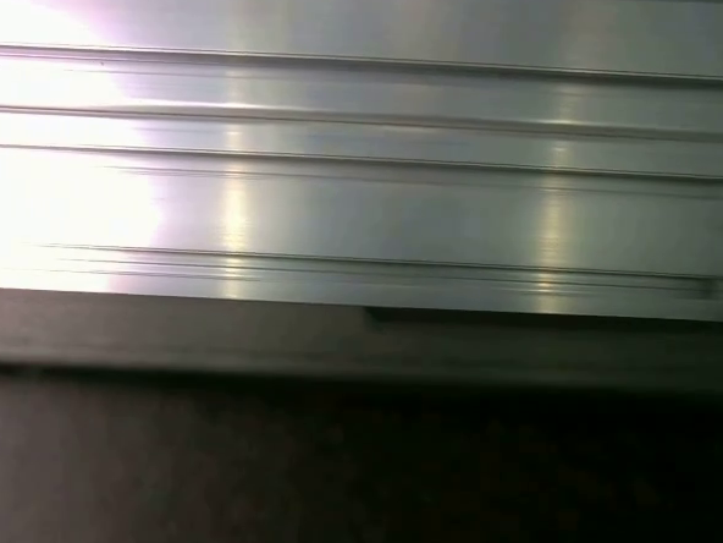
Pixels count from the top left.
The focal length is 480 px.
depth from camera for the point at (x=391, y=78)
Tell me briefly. It's about 18.5 centimetres away.
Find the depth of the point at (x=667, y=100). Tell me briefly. That's 17.8 centimetres.
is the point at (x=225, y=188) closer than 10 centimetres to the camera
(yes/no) no
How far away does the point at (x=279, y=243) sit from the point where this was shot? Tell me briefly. Roughly 18.4 centimetres from the viewpoint.
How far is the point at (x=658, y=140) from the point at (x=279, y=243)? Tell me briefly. Straight line: 14.7 centimetres.
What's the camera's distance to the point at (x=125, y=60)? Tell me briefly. Close to 18.6 centimetres.
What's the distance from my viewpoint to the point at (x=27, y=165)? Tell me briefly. Close to 18.6 centimetres.
